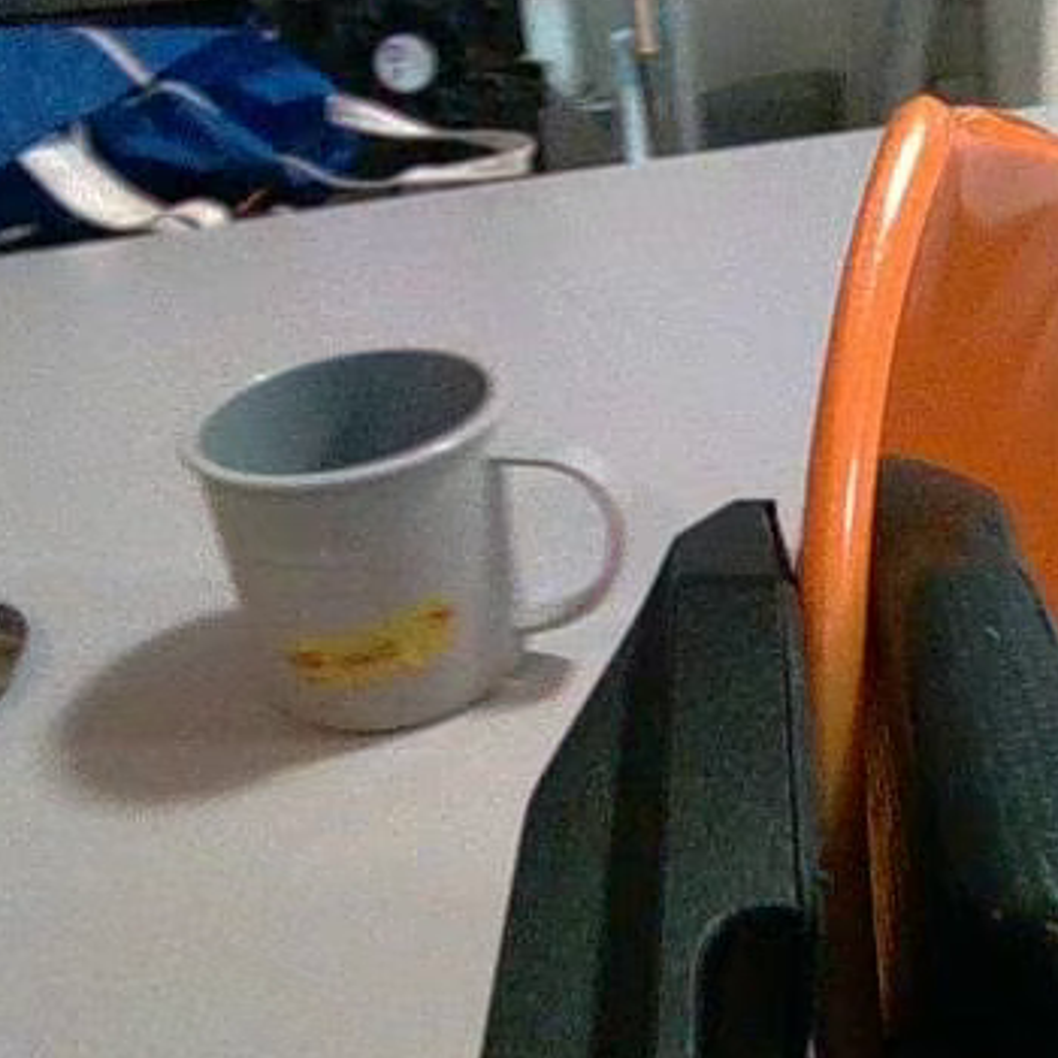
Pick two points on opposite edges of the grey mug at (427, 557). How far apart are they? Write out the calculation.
Real span ≈ 10.0 cm
Edges: (347, 353), (482, 697)
Span in pixels = √((482 - 347)² + (697 - 353)²) = 370 px
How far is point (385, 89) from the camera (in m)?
1.056
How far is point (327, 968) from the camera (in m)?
0.245
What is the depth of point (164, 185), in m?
0.874
